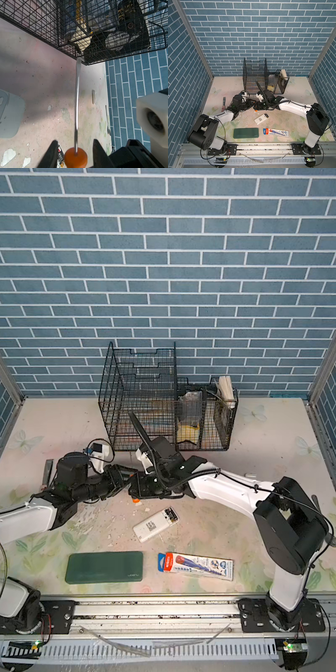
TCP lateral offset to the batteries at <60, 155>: left: 29 millimetres
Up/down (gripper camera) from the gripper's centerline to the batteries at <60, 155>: down
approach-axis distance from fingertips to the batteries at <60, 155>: 87 millimetres
